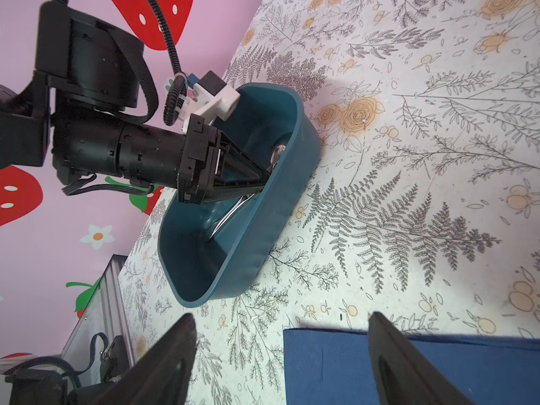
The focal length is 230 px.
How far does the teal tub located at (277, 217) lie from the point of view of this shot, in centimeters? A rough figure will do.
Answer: 25
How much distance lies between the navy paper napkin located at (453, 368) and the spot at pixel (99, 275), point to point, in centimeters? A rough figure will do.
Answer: 71
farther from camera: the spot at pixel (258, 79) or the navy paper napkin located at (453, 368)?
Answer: spot at pixel (258, 79)
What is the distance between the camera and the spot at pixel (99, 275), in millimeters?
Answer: 596
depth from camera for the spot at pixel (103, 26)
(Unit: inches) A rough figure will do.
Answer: 7
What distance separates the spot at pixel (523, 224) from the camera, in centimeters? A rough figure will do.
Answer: 14
